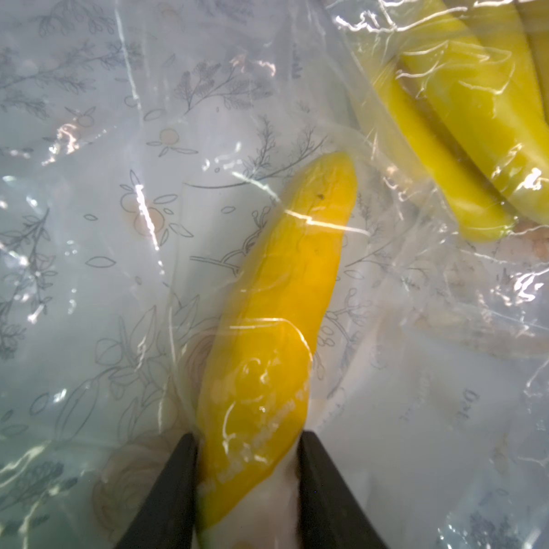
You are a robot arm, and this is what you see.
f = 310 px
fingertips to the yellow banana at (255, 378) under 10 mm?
No.

